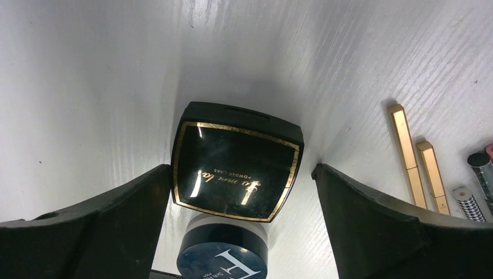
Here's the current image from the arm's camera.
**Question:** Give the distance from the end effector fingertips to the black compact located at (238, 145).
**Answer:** Looks like 2.9cm.

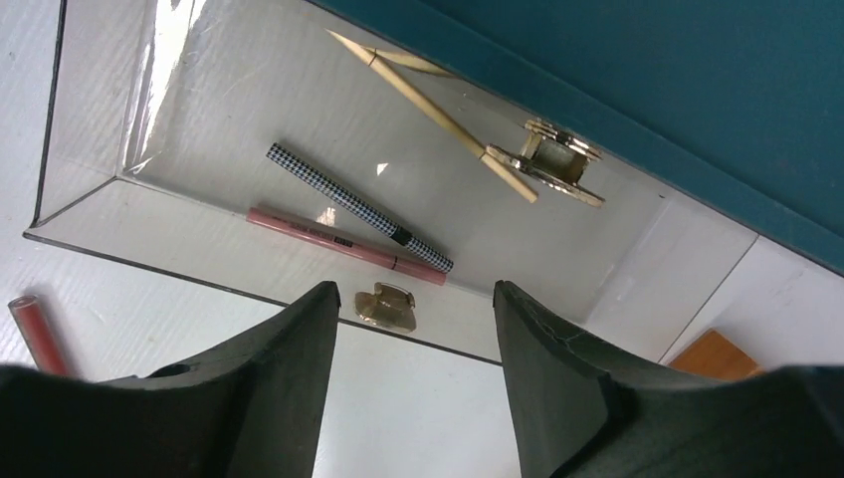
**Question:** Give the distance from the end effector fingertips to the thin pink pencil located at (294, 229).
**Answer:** Looks like 13.1cm.

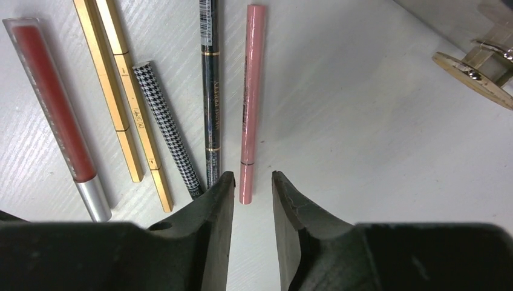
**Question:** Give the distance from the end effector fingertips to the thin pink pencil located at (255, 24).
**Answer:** Looks like 8.0cm.

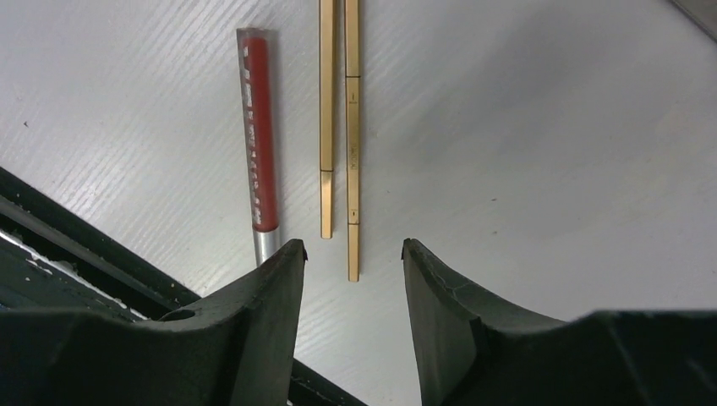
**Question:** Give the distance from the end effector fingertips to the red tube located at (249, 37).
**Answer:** Looks like 9.2cm.

